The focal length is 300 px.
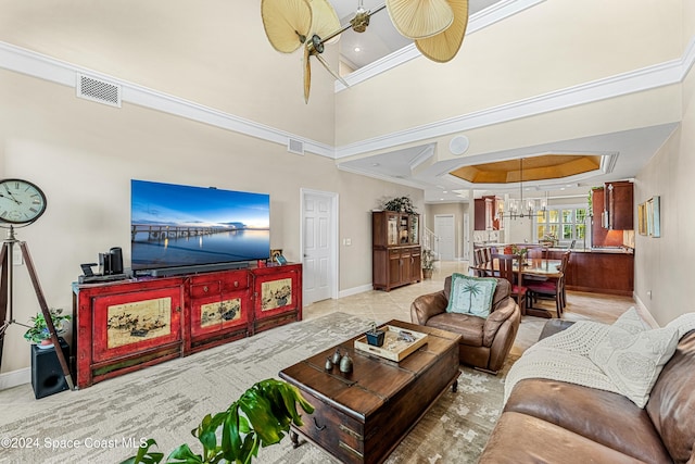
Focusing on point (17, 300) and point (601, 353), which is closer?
point (601, 353)

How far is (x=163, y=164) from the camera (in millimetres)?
3555

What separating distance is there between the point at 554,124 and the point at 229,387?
4.40 m

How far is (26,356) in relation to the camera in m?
2.73

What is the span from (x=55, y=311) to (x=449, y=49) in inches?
149

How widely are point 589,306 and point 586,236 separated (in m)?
6.05

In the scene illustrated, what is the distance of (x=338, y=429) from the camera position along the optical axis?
1.59 metres

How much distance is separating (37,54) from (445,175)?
589cm

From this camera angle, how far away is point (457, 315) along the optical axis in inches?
124

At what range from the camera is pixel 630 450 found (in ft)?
4.18

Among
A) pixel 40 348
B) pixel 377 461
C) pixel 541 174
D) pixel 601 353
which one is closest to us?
pixel 377 461

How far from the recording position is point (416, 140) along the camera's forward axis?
4.55m

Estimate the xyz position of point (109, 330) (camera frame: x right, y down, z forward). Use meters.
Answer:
(-2.16, 0.89, 2.69)

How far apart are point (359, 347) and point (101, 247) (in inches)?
114

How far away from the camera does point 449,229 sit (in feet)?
40.1

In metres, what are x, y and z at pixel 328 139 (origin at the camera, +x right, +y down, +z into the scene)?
(-0.36, -1.73, 5.56)

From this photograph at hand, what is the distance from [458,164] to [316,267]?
3.02m

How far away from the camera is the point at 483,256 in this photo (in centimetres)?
500

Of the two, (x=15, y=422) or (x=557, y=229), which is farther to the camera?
(x=557, y=229)

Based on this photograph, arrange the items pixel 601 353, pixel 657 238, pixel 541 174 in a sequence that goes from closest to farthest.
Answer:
pixel 601 353
pixel 657 238
pixel 541 174

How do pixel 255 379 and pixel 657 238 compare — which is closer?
pixel 255 379

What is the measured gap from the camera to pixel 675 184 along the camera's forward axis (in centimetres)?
303

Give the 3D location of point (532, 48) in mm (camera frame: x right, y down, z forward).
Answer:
(2210, -2191, 3553)
